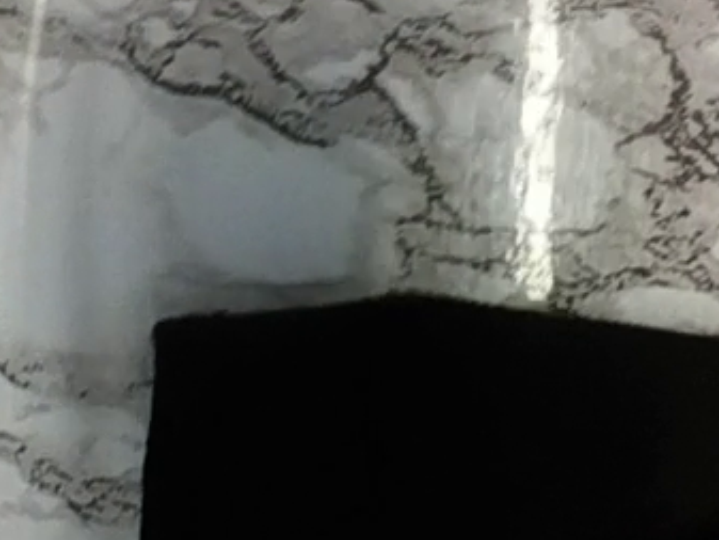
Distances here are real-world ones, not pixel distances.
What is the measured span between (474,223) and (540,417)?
32 millimetres

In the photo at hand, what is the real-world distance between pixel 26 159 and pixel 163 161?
1.01 inches

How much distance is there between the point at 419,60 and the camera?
0.110 metres

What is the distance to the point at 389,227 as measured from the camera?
112 millimetres

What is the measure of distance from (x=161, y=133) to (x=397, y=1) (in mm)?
43

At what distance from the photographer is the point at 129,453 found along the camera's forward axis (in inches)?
4.62

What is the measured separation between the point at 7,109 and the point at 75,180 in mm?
19

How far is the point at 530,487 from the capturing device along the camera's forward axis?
10.9cm

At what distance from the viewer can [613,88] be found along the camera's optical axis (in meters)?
0.108

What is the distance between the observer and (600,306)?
11.0 centimetres

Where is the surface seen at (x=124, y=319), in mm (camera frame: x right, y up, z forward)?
(-39, -8, 116)

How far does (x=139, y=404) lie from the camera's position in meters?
0.117

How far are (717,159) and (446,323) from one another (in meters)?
0.053

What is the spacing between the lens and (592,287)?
11.0cm

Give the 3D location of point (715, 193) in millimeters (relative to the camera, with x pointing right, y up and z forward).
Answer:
(58, 13, 108)

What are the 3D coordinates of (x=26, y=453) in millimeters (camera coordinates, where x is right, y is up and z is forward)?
(-61, -32, 119)

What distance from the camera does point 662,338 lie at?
0.351 ft
